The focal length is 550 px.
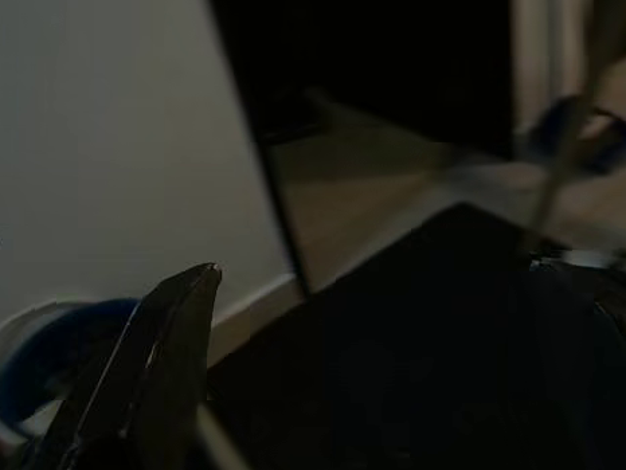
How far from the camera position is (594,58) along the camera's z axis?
3.254ft

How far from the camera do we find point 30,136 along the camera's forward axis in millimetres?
855

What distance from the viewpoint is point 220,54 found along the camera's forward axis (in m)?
0.974

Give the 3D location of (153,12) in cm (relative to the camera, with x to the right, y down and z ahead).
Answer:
(-26.0, -36.3, 88.4)

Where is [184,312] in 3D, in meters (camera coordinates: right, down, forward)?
(-0.021, 0.012, 0.091)

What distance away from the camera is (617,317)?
0.260 feet

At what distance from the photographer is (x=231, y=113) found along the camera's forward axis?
40.68 inches

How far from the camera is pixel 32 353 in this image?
3.098 ft

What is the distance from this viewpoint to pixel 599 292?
0.087m

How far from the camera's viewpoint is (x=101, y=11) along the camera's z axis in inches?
33.28

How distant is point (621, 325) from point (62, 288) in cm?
102.2

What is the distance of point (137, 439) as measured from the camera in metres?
0.071

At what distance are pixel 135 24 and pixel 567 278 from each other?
3.010 ft

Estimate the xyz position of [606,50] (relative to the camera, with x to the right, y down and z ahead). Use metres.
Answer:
(0.541, -0.340, 0.971)
